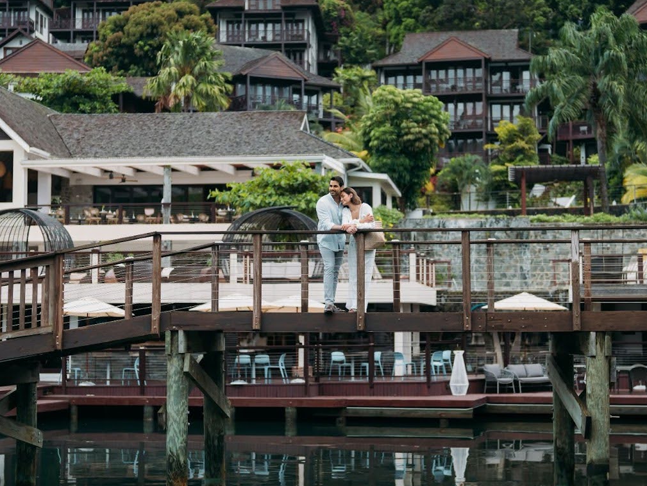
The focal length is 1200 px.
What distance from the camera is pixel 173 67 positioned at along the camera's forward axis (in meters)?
59.7

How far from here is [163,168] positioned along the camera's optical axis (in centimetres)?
4406

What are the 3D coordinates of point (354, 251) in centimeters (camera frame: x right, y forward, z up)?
(42, 1621, -12)

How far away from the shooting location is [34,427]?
19134 millimetres

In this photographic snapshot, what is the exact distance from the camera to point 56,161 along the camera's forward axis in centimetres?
4298

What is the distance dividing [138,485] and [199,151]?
77.7 feet

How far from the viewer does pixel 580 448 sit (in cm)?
2557

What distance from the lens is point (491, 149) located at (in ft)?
246

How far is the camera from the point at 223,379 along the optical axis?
19984 mm

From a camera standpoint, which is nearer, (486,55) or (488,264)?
(488,264)

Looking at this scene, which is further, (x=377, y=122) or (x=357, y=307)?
(x=377, y=122)

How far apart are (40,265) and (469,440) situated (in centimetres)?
1323

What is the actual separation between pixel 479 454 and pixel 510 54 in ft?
186

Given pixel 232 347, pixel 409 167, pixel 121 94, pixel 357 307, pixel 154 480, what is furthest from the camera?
pixel 121 94

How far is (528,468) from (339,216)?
8.91 metres

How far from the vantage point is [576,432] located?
2828 cm

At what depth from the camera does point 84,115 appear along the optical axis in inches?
1921

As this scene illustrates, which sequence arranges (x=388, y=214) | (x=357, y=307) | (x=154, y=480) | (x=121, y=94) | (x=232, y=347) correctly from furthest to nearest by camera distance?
(x=121, y=94) > (x=388, y=214) > (x=232, y=347) > (x=154, y=480) > (x=357, y=307)

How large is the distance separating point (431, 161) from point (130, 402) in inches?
1183

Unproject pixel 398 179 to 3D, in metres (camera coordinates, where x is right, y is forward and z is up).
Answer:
(3.55, 56.78, 3.01)

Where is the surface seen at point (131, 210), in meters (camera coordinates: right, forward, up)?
(-6.96, 43.63, 1.17)

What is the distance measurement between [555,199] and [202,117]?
20962mm
